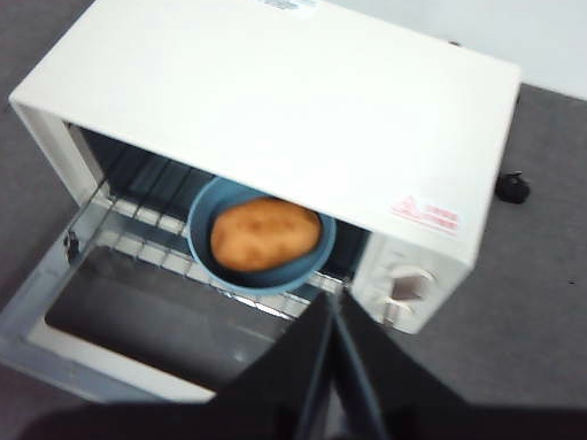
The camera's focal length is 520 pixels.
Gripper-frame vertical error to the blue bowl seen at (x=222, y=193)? 0.075 m down
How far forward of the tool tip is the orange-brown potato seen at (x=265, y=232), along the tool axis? Approx. 0.257 m
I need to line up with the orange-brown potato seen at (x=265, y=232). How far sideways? 0.056 m to the left
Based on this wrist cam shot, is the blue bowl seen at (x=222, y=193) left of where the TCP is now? Yep
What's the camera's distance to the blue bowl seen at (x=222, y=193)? Approx. 0.427 m
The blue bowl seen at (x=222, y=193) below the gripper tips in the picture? Nope
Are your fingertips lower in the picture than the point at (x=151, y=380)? Nope
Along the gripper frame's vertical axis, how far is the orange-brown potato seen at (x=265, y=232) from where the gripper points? 0.097 m down
